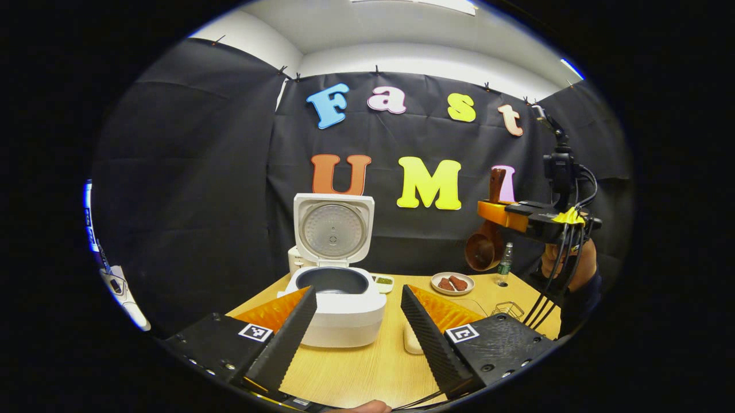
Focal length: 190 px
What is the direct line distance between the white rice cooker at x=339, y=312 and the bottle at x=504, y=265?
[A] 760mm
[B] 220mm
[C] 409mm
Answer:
[A] 760mm
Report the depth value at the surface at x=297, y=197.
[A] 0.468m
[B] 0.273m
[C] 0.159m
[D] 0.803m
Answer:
[A] 0.468m
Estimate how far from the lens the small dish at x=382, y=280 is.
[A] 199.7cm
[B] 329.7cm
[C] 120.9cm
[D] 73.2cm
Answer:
[D] 73.2cm
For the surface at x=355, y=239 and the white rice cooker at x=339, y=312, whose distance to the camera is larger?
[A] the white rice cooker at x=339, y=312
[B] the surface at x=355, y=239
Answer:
[B] the surface at x=355, y=239
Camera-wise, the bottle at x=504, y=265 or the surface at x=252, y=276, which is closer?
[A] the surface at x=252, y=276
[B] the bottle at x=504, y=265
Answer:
[B] the bottle at x=504, y=265
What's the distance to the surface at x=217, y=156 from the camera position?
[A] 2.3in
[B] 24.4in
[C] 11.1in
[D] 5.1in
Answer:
[B] 24.4in
